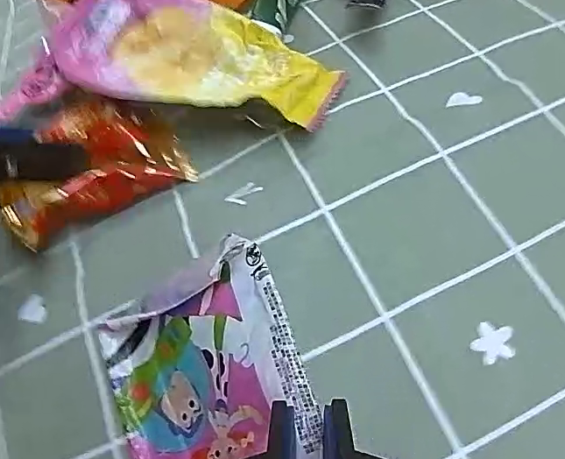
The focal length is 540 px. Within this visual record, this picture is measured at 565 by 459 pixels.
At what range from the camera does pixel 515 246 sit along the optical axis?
17.0 centimetres

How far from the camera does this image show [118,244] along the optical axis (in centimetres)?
21.8

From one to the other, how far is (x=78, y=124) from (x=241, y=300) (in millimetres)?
137

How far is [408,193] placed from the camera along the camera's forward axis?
0.194 m

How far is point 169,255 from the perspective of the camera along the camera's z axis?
0.207 meters

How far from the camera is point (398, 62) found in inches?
9.42

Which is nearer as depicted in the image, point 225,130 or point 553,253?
point 553,253

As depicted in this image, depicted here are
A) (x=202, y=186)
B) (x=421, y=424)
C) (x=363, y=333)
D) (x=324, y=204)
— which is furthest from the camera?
(x=202, y=186)

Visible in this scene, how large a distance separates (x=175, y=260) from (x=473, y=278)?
109 millimetres

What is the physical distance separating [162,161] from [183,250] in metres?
0.046

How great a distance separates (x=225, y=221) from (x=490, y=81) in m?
0.128

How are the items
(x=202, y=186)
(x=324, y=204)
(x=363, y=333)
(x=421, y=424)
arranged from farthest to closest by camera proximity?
1. (x=202, y=186)
2. (x=324, y=204)
3. (x=363, y=333)
4. (x=421, y=424)

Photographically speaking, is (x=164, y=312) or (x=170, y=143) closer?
(x=164, y=312)

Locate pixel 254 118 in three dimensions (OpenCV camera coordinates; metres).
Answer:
(-0.013, -0.050, 0.239)

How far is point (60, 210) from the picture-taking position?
0.740ft

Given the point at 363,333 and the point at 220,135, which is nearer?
the point at 363,333

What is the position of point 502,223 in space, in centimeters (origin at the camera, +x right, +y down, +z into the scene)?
(7.6, -0.3, 17.7)

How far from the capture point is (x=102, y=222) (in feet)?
0.749

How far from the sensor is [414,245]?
0.594ft

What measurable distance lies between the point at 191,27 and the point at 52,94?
0.105m

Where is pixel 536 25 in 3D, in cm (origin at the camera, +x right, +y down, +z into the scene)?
(12.4, -10.4, 23.4)

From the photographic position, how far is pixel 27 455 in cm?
17.2

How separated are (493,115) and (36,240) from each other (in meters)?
0.203
